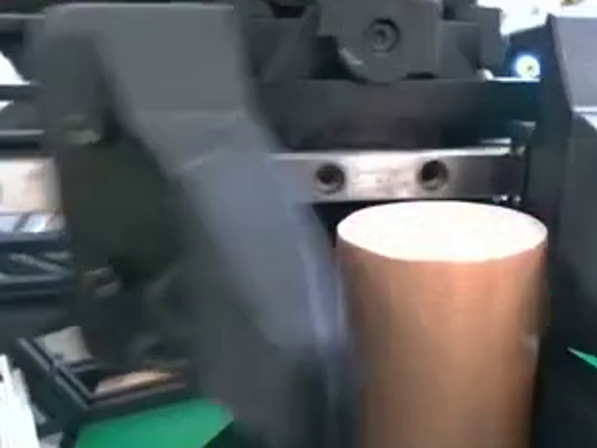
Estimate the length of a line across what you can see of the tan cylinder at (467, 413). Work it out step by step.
Real size ≈ 2.5 cm
Endpoints: (362, 413), (531, 413)
Apparent size = 531 - 362 = 169 px
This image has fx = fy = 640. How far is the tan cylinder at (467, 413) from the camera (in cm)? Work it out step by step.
Distance = focal length × real size / apparent size = 640 × 2.5 / 169 = 9.5 cm
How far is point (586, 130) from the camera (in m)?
0.094
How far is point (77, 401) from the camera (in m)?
0.570
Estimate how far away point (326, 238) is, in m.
0.124
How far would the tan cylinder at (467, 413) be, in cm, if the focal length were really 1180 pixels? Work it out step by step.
Distance = focal length × real size / apparent size = 1180 × 2.5 / 169 = 17.5 cm
